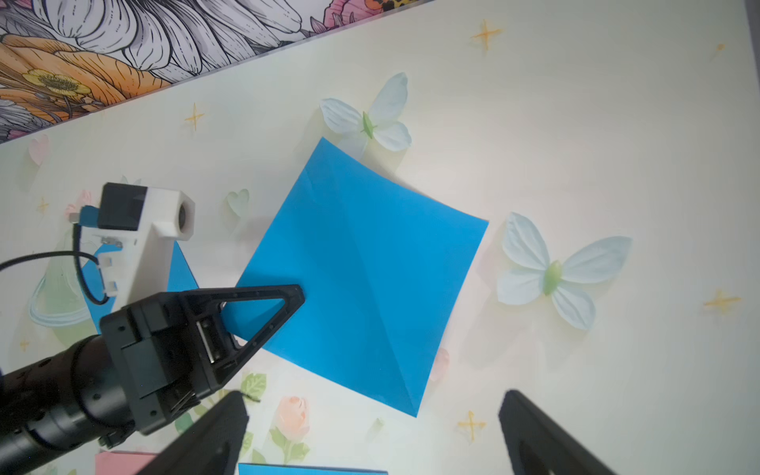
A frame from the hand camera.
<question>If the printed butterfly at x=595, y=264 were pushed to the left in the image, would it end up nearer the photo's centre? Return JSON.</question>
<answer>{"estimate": "yes"}</answer>
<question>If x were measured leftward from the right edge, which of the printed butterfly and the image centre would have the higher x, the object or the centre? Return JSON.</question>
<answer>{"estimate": "the centre"}</answer>
